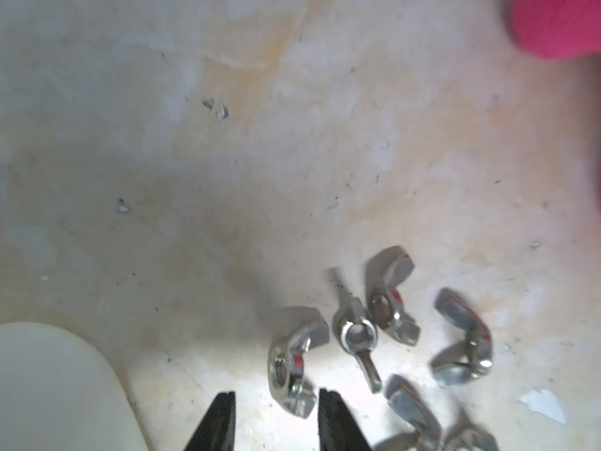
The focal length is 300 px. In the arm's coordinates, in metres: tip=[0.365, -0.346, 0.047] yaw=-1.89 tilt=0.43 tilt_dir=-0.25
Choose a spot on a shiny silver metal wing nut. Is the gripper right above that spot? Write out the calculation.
Shiny silver metal wing nut: pixel (291, 388)
Going straight down, the gripper lands at: (287, 366)
Gap right in the image ≈ 0.001 m
Gap up in the image ≈ -0.009 m
Image right, in the arm's axes = (cos(yaw), sin(yaw)) = (cos(-1.89), sin(-1.89)) = (-0.314, -0.949)
Image up, in the arm's axes = (-sin(yaw), cos(yaw)) = (0.949, -0.314)
Move = gap right × image right + gap up × image up = 0.001 × (-0.314, -0.949) + (-0.009) × (0.949, -0.314) = (-0.009, 0.002) m
Goal = tip + move = (0.365, -0.346) + (-0.009, 0.002) = (0.356, -0.344) m
Length of the move = √((-0.009)² + 0.002²) = 0.009 m
Lined up (within 0.02 m)? 0.009 < 0.02, so yes
